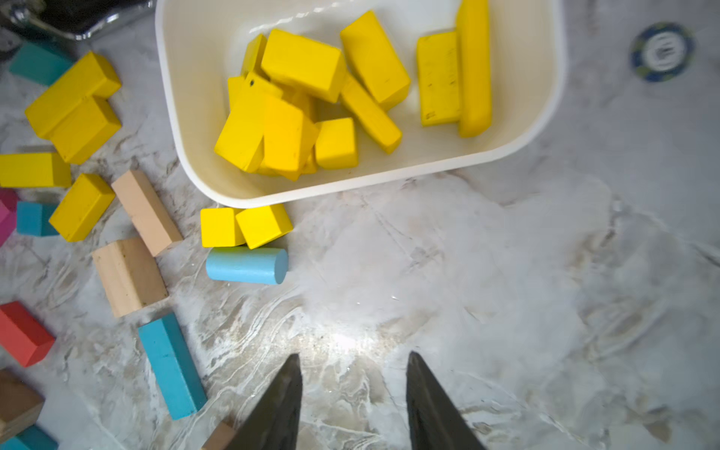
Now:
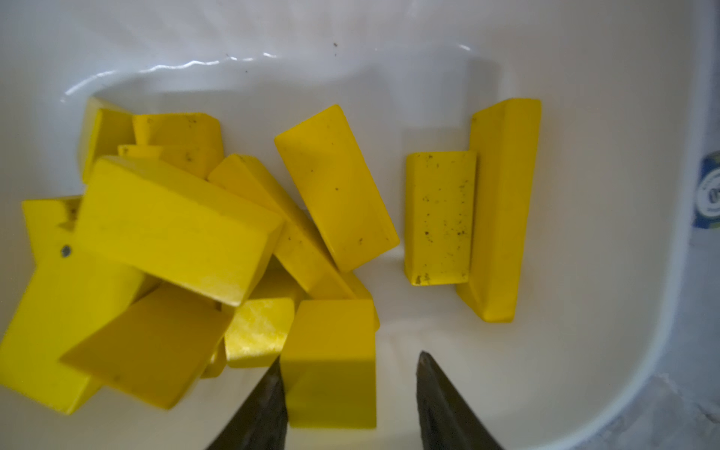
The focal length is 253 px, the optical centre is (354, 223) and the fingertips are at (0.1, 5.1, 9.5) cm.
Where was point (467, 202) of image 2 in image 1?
[454, 62]
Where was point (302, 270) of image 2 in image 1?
[356, 101]
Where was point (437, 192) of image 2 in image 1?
[434, 59]
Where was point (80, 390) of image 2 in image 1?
[253, 151]
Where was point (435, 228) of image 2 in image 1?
[435, 81]
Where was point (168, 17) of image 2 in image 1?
out of view
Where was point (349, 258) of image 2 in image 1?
[381, 92]
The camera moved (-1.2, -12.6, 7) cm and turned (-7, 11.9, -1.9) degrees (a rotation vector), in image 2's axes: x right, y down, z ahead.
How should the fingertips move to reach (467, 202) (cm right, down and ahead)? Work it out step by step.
Same point in image 1: (454, 62)
Lens distortion: small, but non-square pixels can throw off triangulation
Estimated depth ≈ 11.8 cm
Right of the camera = (x - centre x) × depth / focal length = (467 - 354) × 11.8 / 253 = 5.3 cm
Down from the camera = (y - centre y) × depth / focal length = (202 - 223) × 11.8 / 253 = -1.0 cm
Offset = (right, down, depth) - fingertips = (5.3, -1.0, 11.8) - (0.1, 5.1, 9.5) = (5.2, -6.1, 2.3) cm
Would the fingertips close on that exact spot? no
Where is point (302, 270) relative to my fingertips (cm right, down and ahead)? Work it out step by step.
Same point in image 1: (356, 101)
Lens distortion: small, but non-square pixels can throw off triangulation
Estimated depth ≈ 10.3 cm
Right of the camera = (x - centre x) × depth / focal length = (302 - 354) × 10.3 / 253 = -2.1 cm
Down from the camera = (y - centre y) × depth / focal length = (270 - 223) × 10.3 / 253 = 1.9 cm
Offset = (right, down, depth) - fingertips = (-2.1, 1.9, 10.3) - (0.1, 5.1, 9.5) = (-2.2, -3.2, 0.8) cm
Would the fingertips close on that exact spot? no
